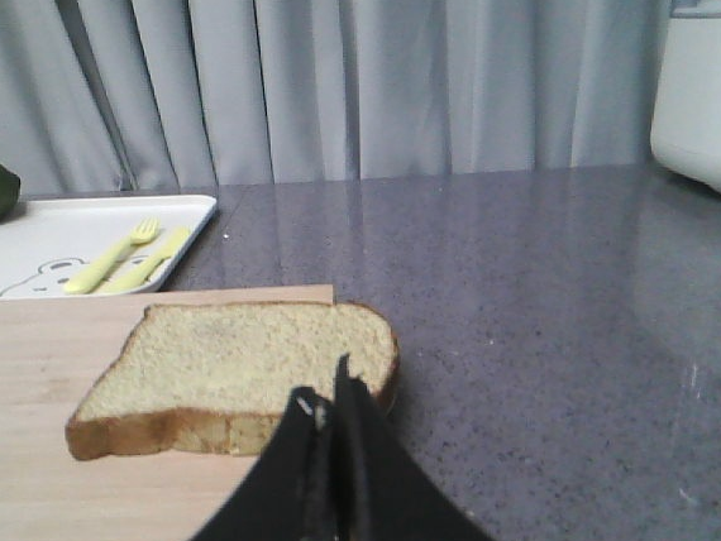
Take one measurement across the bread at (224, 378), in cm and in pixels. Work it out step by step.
Real span ~ 13.9 cm
Opposite edges: (95, 383), (394, 373)
Span in the image = sqrt((394 - 95)**2 + (383 - 373)**2) = 299 px
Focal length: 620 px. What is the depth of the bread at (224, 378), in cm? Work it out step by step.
Depth = focal length * real span / span in the image = 620 * 13.9 / 299 = 28.8 cm
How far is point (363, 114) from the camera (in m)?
0.742
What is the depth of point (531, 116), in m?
0.731
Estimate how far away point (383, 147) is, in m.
0.759
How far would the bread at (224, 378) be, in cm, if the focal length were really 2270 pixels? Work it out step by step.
Depth = focal length * real span / span in the image = 2270 * 13.9 / 299 = 105.5 cm
